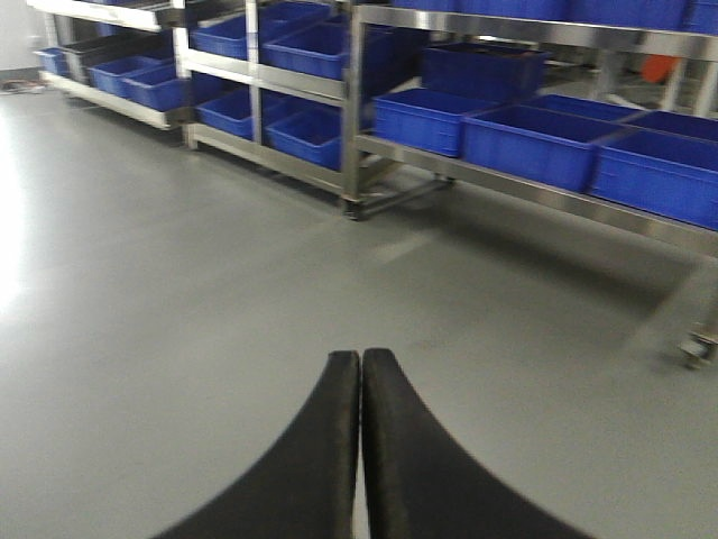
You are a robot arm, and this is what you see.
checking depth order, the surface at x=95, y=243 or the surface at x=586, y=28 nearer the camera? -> The surface at x=586, y=28 is the nearer one.
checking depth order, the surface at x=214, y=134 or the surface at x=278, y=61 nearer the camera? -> The surface at x=278, y=61 is the nearer one.
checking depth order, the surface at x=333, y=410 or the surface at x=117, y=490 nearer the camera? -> The surface at x=333, y=410 is the nearer one.
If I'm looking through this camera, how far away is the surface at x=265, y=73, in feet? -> Around 8.9 feet.
